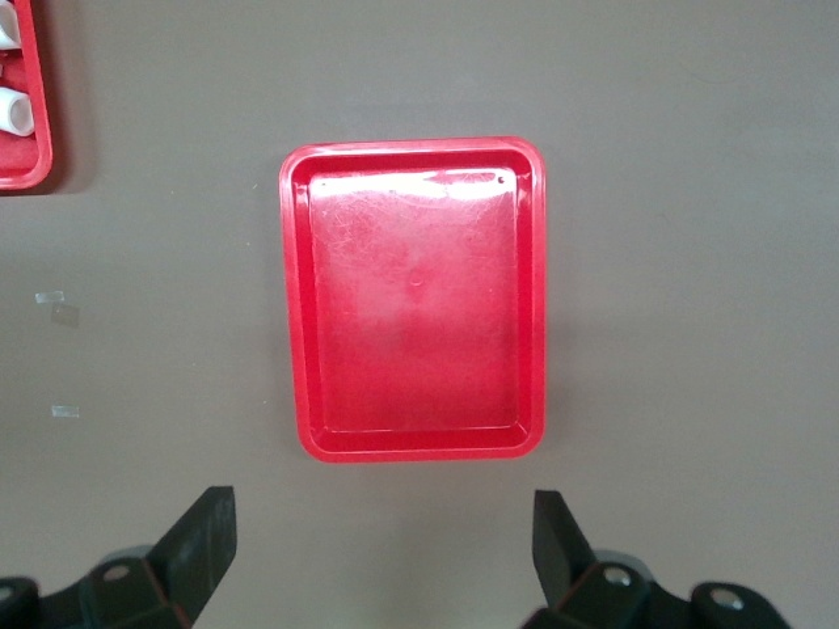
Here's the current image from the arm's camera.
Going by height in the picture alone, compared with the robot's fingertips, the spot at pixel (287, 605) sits lower.
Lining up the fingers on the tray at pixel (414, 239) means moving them 1cm right and 10cm up.
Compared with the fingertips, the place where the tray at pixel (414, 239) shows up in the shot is higher.
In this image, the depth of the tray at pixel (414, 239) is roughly 54cm.
